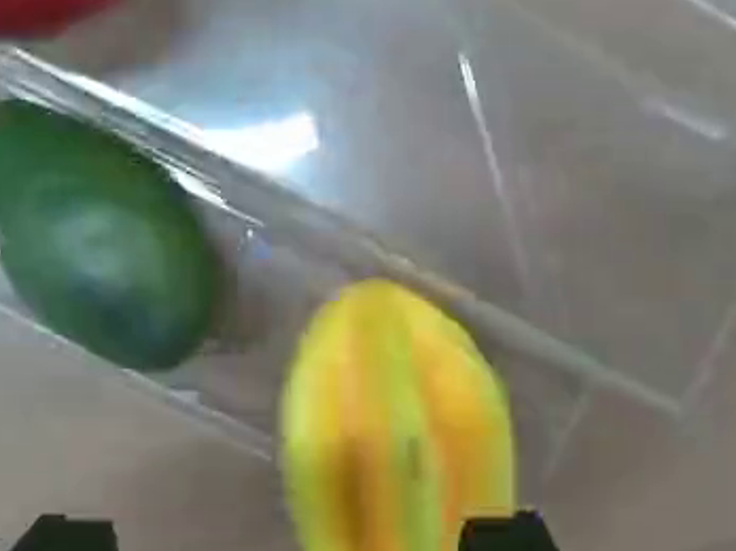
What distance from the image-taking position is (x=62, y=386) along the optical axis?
12.19 inches

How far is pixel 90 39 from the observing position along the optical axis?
0.988 feet

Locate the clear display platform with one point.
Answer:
[616,183]

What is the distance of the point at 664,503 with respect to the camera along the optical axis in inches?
13.30

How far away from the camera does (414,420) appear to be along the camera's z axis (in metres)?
0.233

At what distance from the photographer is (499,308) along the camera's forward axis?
0.325 meters

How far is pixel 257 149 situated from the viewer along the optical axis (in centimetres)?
31.1

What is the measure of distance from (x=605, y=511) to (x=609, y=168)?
13.9cm

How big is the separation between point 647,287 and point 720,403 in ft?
0.190

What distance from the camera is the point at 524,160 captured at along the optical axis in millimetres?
322

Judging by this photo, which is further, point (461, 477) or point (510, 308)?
point (510, 308)

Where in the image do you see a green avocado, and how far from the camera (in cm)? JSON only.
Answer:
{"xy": [90, 236], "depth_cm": 22.7}

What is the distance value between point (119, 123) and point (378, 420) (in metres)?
0.154

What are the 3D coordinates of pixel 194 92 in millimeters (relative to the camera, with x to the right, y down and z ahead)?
(-66, -69, 307)

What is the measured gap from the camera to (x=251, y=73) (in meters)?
0.309

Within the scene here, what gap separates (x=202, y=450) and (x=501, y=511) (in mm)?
122

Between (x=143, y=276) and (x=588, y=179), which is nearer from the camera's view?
(x=143, y=276)

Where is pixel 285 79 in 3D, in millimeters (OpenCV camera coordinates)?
(-31, -74, 310)

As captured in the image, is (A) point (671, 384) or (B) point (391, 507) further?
(A) point (671, 384)
